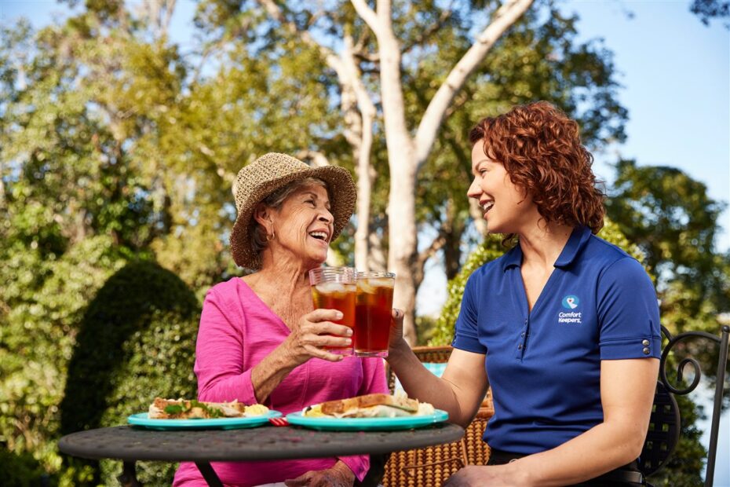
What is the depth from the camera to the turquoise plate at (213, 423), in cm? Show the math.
Edges: (127, 419), (280, 416)
True span parallel to the image plane ~ 35.3 cm
Span in pixels = sqrt((280 - 127)**2 + (419 - 416)**2) = 153 px
Focal length ~ 800 px
Depth = focal length * true span / span in pixels = 800 * 35.3 / 153 = 184.6 cm
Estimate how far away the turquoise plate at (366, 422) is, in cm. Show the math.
Edges: (286, 420), (447, 419)
True span parallel to the image plane ~ 35.0 cm
Span in pixels = sqrt((447 - 286)**2 + (420 - 419)**2) = 161 px
Depth = focal length * true span / span in pixels = 800 * 35.0 / 161 = 173.9 cm
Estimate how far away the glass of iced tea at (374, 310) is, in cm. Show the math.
Edges: (376, 272), (371, 357)
True span parallel to the image plane ~ 20.7 cm
Span in pixels = sqrt((376 - 371)**2 + (357 - 272)**2) = 85 px
Depth = focal length * true span / span in pixels = 800 * 20.7 / 85 = 194.8 cm
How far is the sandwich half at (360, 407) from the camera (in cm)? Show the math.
Edges: (303, 410), (434, 410)
True span parallel to the image plane ~ 29.8 cm
Span in pixels = 434 - 303 = 131 px
Depth = focal length * true span / span in pixels = 800 * 29.8 / 131 = 182.0 cm
